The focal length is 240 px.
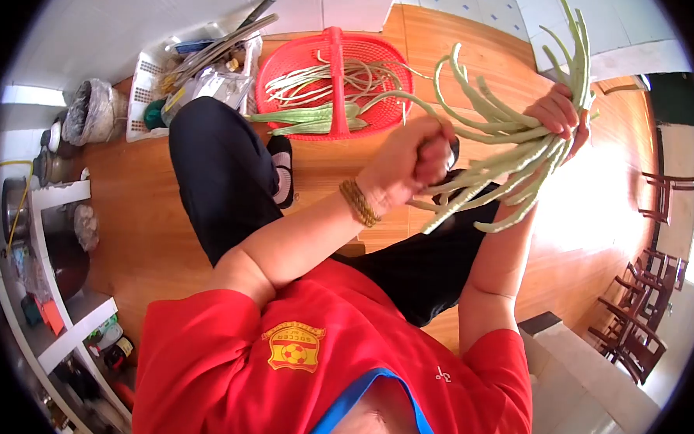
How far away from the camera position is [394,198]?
0.27m

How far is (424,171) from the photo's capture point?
0.26 metres

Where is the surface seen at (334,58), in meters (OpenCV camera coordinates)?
(-0.027, -0.324, 0.413)

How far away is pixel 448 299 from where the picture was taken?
0.38 meters

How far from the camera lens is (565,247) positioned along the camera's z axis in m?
0.91

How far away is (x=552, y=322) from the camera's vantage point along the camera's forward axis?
0.85 m

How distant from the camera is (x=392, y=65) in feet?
1.96

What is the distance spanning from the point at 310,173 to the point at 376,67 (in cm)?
38.7

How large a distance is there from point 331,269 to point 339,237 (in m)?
0.09

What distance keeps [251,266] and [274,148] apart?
0.52 meters

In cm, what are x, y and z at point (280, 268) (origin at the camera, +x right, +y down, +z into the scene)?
(-8.0, 6.2, 27.7)

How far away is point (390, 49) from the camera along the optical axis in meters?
0.55

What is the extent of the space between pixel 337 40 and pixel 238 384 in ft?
1.86

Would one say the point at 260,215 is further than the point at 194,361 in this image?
Yes

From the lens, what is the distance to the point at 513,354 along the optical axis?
18.6cm

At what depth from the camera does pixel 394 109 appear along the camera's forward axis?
2.150ft

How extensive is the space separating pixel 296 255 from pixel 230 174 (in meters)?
0.15

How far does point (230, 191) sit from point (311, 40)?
0.52m

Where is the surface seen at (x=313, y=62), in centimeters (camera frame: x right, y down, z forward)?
(-10.4, -47.2, 61.8)
